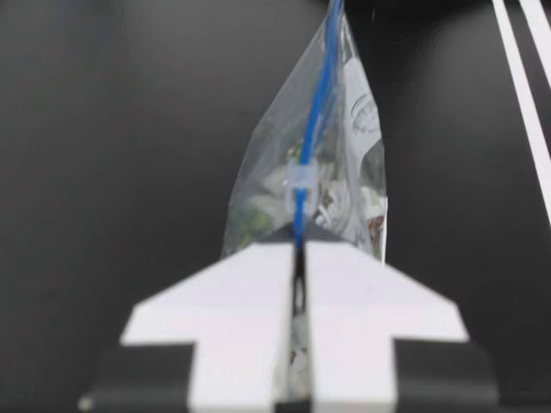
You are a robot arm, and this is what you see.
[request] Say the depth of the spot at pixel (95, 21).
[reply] 50.3 centimetres
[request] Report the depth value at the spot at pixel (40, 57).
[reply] 46.3 centimetres
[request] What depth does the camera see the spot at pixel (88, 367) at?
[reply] 27.9 centimetres
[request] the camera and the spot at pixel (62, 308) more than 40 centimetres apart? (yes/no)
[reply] no
